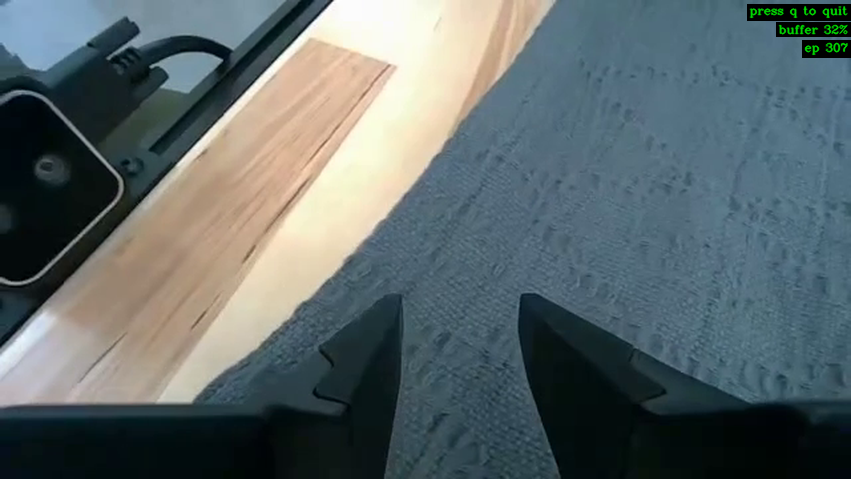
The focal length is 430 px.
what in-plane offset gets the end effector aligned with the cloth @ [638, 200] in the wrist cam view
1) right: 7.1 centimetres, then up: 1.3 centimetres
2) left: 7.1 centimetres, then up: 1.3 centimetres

1

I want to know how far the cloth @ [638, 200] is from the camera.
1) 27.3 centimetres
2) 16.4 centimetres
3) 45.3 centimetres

2

